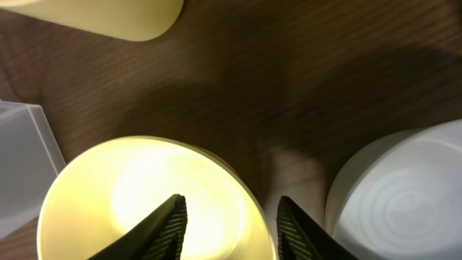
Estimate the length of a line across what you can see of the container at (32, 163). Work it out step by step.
Real span ~ 8.3 cm
Edges: (32, 105), (32, 218)
Span in the image = 218 - 105 = 113 px
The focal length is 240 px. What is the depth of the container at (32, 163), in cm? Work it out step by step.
Distance = focal length * real span / span in the image = 240 * 8.3 / 113 = 17.6 cm
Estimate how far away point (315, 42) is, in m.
0.134
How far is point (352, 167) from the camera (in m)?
0.138
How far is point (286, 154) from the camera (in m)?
0.143
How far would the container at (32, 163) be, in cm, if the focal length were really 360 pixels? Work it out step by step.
Distance = focal length * real span / span in the image = 360 * 8.3 / 113 = 26.4 cm
